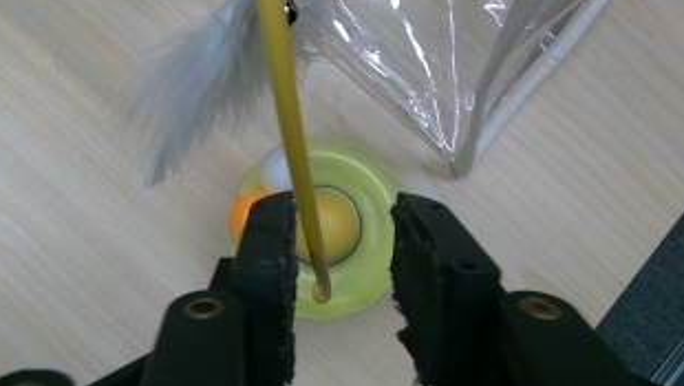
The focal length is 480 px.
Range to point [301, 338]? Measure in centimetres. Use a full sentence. Seen from the camera, point [301, 338] lies at a depth of 26.7 cm.
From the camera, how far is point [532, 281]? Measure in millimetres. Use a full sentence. Seen from the camera, point [532, 281] lies at a depth of 295 mm.
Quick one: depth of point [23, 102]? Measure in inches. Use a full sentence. From the lens, point [23, 102] is about 9.9 in away.
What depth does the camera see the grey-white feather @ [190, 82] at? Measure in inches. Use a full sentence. In this image, the depth of the grey-white feather @ [190, 82] is roughly 10.5 in.
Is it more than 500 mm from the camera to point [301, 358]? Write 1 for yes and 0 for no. 0
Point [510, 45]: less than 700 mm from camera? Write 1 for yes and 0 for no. 1
